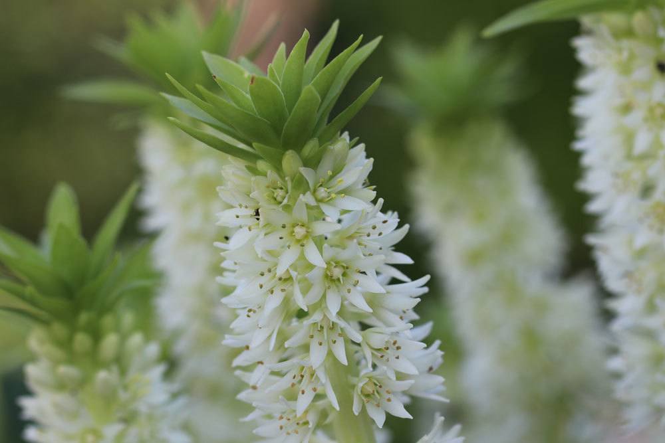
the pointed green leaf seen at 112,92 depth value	63.3 centimetres
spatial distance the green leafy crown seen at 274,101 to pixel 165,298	25.5 centimetres
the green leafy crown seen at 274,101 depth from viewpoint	42.7 centimetres
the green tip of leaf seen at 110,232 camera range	51.2 centimetres
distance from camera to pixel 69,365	50.4 centimetres
